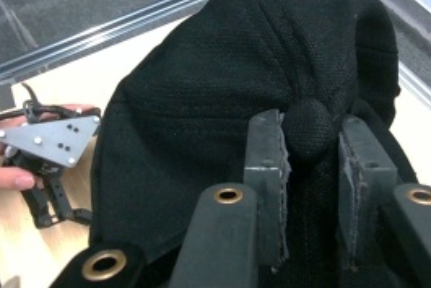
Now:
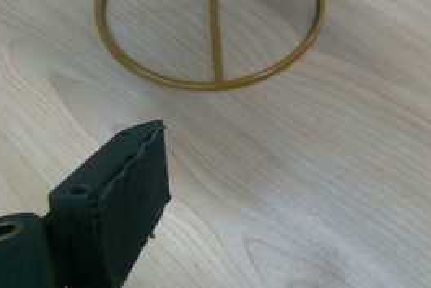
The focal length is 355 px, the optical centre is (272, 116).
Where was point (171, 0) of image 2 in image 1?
hidden
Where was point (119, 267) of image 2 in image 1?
on the gripper
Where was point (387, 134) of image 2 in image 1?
out of view
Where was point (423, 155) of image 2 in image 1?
out of view
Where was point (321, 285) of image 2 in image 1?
out of view
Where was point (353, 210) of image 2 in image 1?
out of view
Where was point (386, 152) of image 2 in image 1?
out of view
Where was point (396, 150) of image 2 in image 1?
out of view
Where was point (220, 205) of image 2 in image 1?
out of view
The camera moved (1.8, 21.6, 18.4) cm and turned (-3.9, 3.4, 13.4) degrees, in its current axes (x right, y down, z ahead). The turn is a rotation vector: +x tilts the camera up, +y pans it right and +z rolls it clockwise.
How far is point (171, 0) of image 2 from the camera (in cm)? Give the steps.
In image 1: hidden, so can't triangulate
Estimated depth ≈ 24.9 cm
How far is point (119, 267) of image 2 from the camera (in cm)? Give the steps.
In image 1: it moves with the camera, so can't triangulate
Estimated depth ≈ 7.0 cm
